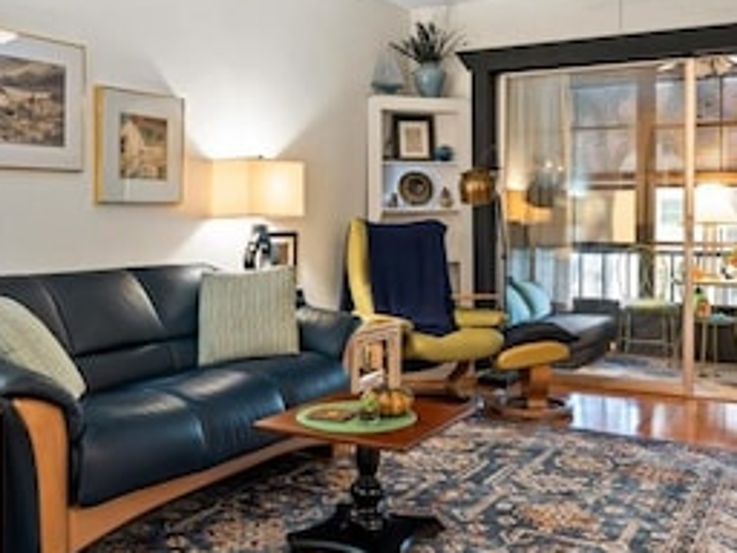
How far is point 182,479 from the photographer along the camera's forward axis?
3.03 metres

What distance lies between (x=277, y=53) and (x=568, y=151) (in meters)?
2.22

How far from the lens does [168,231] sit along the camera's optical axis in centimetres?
424

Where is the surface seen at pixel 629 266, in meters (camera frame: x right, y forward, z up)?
(1.88, 5.96, 0.09)

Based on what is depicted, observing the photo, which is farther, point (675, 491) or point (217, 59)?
point (217, 59)

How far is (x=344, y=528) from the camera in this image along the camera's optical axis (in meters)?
2.91

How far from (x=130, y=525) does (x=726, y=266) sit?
5125 millimetres

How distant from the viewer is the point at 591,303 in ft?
19.5

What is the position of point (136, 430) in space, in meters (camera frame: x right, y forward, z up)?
(-0.74, 2.76, -0.48)

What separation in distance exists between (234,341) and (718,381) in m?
3.69

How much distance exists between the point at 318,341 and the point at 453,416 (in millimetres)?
1137

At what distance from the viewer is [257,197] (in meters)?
4.32

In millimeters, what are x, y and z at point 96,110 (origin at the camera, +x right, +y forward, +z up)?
(-1227, 3791, 760)

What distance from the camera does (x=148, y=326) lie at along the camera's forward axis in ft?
12.2

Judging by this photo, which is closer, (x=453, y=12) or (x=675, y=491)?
(x=675, y=491)

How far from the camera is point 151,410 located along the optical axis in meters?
2.88

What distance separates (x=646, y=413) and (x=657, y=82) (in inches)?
87.9

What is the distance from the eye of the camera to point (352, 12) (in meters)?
5.49

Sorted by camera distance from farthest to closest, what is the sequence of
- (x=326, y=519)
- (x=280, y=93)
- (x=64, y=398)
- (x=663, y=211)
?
(x=663, y=211)
(x=280, y=93)
(x=326, y=519)
(x=64, y=398)

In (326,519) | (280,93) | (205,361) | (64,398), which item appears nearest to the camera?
(64,398)

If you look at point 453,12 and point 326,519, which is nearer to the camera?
point 326,519

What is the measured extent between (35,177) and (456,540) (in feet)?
7.36

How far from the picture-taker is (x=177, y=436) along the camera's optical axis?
9.47 feet
